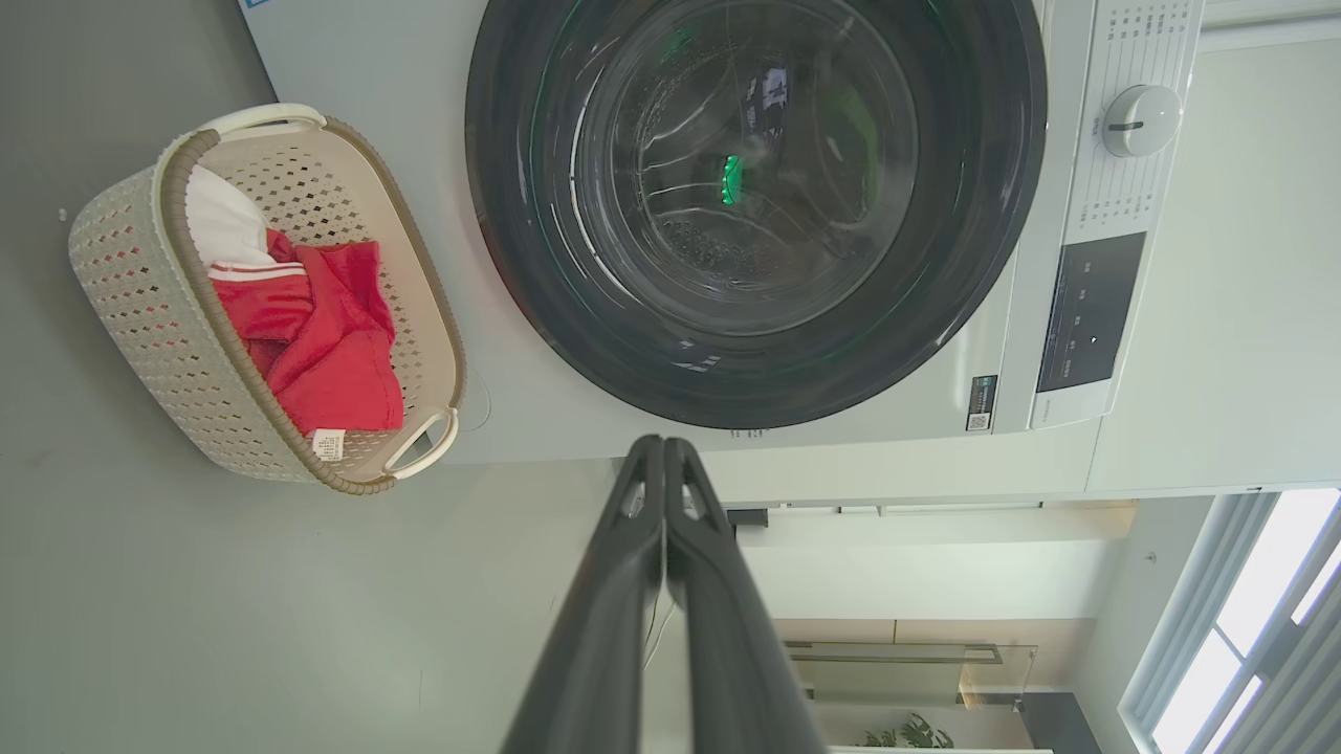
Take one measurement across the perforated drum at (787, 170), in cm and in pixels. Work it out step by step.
Actual span ≈ 28.4 cm
Edge pixels: (578, 167), (915, 173)
Span in pixels = sqrt((915 - 578)^2 + (173 - 167)^2) = 337 px
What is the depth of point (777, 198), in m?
0.463
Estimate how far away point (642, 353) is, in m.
0.487
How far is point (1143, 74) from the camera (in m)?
0.407
